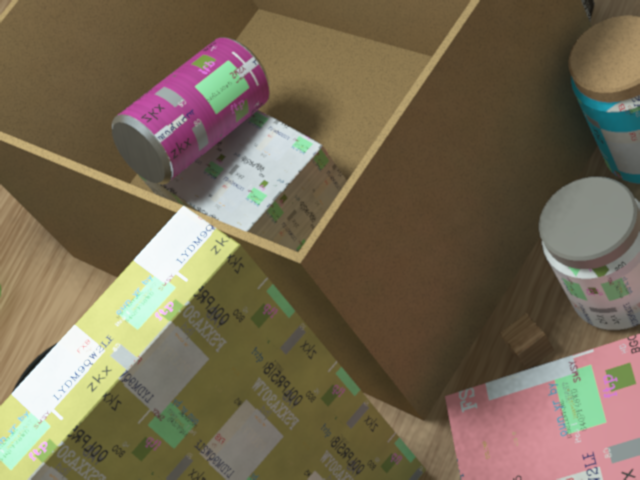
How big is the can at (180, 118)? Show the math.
Actual size ~ 13.4 cm
Opposite edges: (126, 162), (257, 59)
Apparent size = sqrt((257 - 126)**2 + (162 - 59)**2) = 167 px
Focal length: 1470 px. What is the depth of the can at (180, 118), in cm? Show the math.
Distance from the camera = focal length * actual size / apparent size = 1470 * 13.4 / 167 = 118.0 cm
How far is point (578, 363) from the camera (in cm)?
101.9
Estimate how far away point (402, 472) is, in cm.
103.0
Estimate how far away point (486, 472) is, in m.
1.002
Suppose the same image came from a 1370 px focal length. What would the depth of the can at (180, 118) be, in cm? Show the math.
Distance from the camera = focal length * actual size / apparent size = 1370 * 13.4 / 167 = 109.9 cm
